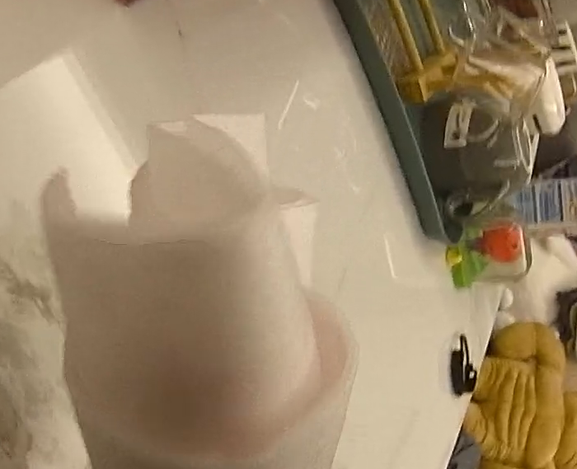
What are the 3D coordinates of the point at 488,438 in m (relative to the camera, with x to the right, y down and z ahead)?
(0.531, 0.508, 1.482)

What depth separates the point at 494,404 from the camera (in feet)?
5.02

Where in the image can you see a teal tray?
(396, 110)

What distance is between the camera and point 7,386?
16.9cm

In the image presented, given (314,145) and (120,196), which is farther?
(314,145)

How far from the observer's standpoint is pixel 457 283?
1.707 ft

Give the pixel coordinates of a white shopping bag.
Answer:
[207,391]

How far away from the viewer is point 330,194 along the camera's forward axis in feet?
1.15

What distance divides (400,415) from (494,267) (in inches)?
9.65

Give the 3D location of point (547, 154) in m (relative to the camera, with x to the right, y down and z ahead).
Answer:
(0.881, -0.304, 1.971)

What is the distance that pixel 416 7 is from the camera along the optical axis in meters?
0.49

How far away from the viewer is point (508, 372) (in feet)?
5.20

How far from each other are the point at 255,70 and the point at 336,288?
0.414ft

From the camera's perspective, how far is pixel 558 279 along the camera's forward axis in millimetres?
1800

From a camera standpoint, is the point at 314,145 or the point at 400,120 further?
the point at 400,120

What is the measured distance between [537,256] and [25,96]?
1849mm

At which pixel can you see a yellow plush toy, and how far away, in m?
(537, 407), 1.526 m

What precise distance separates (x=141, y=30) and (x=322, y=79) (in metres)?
0.14

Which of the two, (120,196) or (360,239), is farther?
(360,239)

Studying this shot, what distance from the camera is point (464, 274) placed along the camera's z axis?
0.53m
